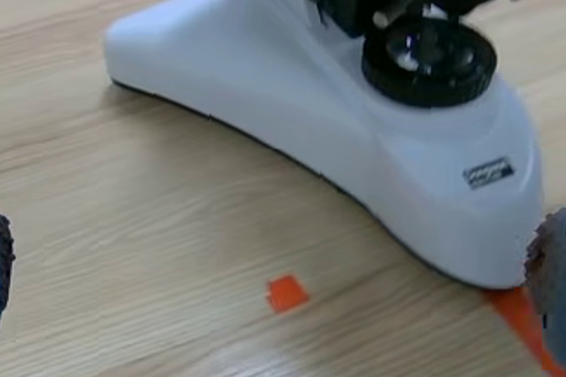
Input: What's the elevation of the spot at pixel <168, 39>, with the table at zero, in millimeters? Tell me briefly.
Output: It's 50 millimeters up.
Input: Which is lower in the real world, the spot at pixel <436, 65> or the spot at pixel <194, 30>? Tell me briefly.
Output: It's the spot at pixel <194, 30>.
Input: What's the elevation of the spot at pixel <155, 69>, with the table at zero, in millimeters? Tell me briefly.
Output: It's 34 millimeters up.
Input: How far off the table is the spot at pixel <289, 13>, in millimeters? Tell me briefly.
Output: It's 76 millimeters up.
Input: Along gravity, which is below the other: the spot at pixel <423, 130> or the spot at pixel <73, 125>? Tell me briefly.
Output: The spot at pixel <73, 125> is lower.
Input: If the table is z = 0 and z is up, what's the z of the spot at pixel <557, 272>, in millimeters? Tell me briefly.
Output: It's 200 millimeters up.
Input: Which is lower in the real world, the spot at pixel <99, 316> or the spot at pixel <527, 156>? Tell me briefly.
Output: It's the spot at pixel <99, 316>.
